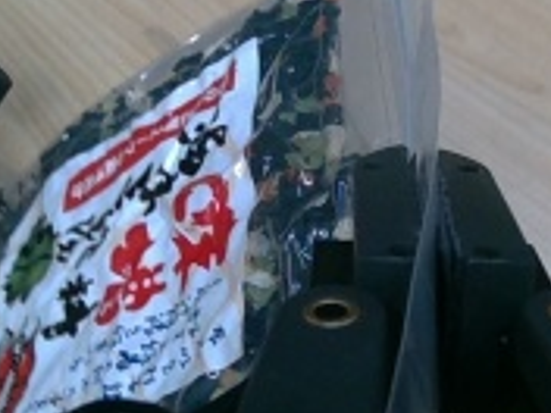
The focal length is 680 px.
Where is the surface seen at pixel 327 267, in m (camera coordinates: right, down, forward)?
(0.007, 0.008, 0.090)

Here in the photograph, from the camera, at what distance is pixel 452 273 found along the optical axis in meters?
0.081

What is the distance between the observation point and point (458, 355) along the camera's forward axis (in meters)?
0.079

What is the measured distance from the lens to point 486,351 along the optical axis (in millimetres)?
79

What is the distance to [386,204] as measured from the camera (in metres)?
0.092

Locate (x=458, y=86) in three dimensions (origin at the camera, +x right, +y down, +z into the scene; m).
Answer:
(0.079, -0.052, 0.284)

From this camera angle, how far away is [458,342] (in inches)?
3.11

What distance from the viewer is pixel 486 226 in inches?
3.30

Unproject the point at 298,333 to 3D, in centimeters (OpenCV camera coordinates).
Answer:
(0.3, 1.3, 7.1)

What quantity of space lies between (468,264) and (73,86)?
0.910 feet

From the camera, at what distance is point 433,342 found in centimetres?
8.2

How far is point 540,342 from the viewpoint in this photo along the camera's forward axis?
0.219ft

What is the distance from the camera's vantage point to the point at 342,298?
0.248ft
